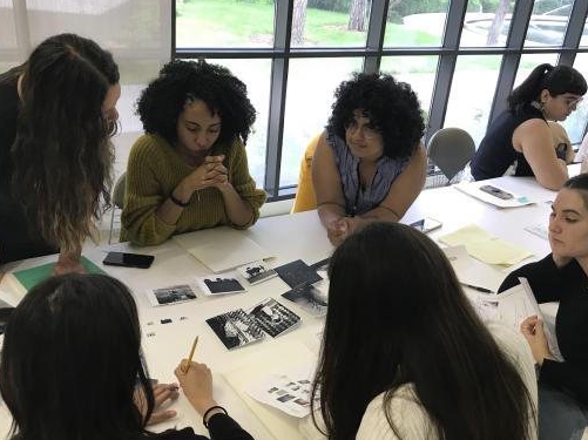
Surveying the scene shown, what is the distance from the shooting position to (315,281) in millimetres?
1907

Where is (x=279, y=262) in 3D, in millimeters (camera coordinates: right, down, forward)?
(-53, 159, 2031)

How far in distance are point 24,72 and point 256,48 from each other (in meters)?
2.31

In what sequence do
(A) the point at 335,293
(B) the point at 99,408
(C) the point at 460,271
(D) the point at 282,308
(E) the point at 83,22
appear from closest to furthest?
(B) the point at 99,408 → (A) the point at 335,293 → (D) the point at 282,308 → (C) the point at 460,271 → (E) the point at 83,22

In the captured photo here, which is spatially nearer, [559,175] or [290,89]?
[559,175]

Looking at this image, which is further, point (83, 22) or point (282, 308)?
point (83, 22)

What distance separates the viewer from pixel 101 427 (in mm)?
842

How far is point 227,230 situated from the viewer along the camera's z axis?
7.32 ft

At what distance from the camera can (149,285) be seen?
1782 mm

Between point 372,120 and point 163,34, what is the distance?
1.39m

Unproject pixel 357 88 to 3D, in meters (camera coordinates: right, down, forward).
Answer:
(0.27, -0.55, 2.30)

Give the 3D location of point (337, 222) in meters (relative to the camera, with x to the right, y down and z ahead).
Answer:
(0.18, 0.01, 2.24)

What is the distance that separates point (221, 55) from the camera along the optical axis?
349cm

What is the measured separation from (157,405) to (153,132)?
3.67 feet

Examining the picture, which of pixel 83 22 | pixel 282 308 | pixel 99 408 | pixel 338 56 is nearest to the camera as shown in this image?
pixel 99 408

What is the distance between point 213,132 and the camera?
2.02m

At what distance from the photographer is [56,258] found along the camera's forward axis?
185cm

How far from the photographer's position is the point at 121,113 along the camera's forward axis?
9.92 feet

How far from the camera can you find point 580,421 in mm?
1492

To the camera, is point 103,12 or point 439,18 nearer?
point 103,12

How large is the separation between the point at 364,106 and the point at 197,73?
0.69m

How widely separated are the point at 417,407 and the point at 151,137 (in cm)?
147

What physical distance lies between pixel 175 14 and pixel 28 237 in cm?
170
